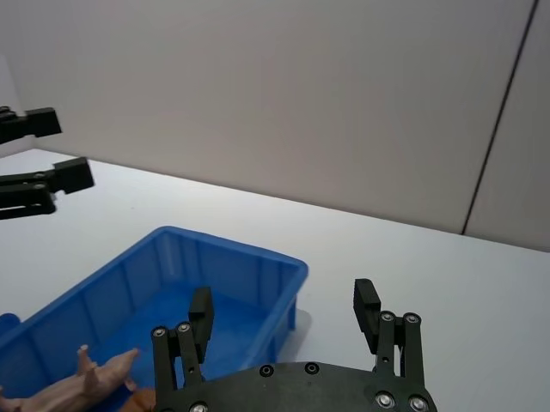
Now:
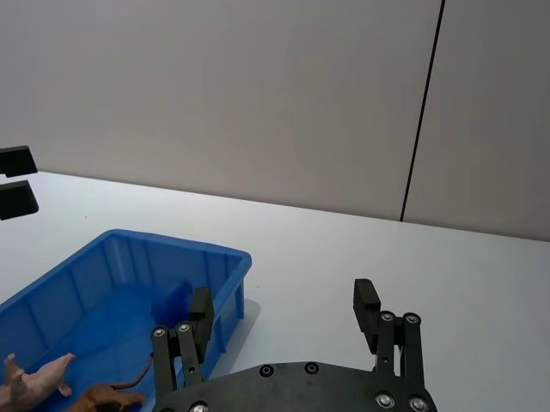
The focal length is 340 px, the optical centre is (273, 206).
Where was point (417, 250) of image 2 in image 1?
[483, 269]
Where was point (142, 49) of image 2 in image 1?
[199, 43]
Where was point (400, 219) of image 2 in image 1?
[462, 232]
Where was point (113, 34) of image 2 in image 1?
[171, 28]
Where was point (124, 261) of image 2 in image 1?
[174, 259]
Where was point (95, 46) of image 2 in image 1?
[154, 39]
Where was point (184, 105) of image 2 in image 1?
[238, 101]
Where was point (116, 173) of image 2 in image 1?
[165, 167]
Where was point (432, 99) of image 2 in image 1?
[513, 103]
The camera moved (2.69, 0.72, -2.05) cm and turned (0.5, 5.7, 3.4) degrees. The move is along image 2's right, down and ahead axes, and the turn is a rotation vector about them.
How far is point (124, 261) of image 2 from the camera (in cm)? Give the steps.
In image 1: (174, 259)
Lens distortion: small
With the camera's turn undone = (174, 259) rotated by (-0.5, -5.7, -3.4) degrees = (140, 271)
Parallax in x = 140 - 124 = 16 px
Pixels from centre = 140 - 273 = -133 px
Depth = (focal length × move right - pixels from centre × move ahead) / parallax = (340 × 2.69 - (-133) × (-2.05)) / 16 = (914.6 - 272.65) / 16 = 641.95 / 16 = 40.1 cm
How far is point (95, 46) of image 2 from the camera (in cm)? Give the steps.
In image 1: (154, 39)
Lens distortion: small
With the camera's turn undone = (154, 39) rotated by (-0.5, -5.7, -3.4) degrees = (105, 44)
Parallax in x = 105 - 95 = 10 px
Pixels from centre = 105 - 273 = -168 px
Depth = (focal length × move right - pixels from centre × move ahead) / parallax = (340 × 2.69 - (-168) × (-2.05)) / 10 = (914.6 - 344.4) / 10 = 570.2 / 10 = 57.0 cm
